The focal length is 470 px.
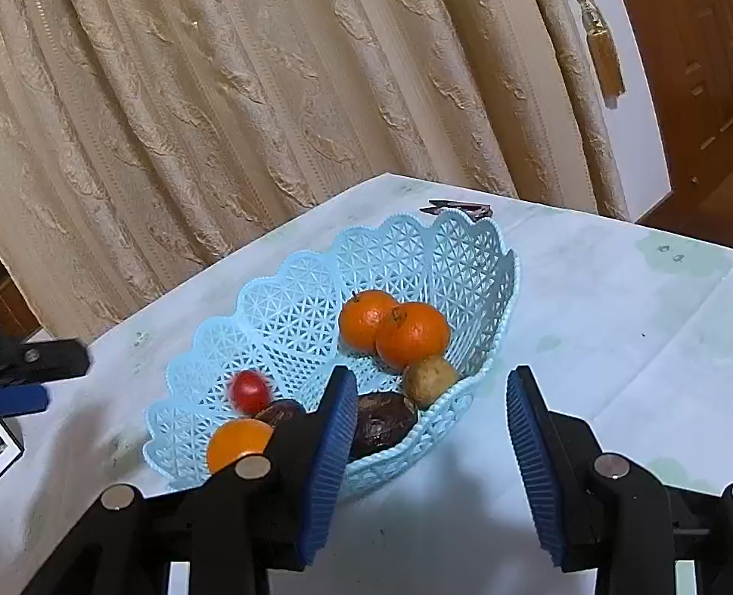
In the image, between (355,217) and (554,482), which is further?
(355,217)

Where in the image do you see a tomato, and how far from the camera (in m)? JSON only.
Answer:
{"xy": [248, 391], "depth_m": 0.261}

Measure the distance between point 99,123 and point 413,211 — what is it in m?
0.602

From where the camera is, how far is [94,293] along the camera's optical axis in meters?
0.737

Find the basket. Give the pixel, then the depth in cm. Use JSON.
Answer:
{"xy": [312, 297], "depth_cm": 32.5}

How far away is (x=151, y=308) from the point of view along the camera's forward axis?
0.555 m

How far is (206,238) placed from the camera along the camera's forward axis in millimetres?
708

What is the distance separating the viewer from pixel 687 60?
3.798 feet

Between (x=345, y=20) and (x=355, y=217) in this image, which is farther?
(x=345, y=20)

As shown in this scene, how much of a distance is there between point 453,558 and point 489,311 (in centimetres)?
12.1

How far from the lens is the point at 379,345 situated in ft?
0.810

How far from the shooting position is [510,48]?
76.9 cm

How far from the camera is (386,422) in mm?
195

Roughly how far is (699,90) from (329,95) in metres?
1.356

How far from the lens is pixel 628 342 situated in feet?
0.635

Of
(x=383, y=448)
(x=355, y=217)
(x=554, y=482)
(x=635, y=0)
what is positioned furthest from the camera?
(x=635, y=0)

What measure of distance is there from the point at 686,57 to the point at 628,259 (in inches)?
59.65

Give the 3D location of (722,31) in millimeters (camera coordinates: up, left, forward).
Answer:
(1034, -1364, 1190)

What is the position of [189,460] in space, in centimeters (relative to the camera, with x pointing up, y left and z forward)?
(-8.3, 9.2, 21.6)
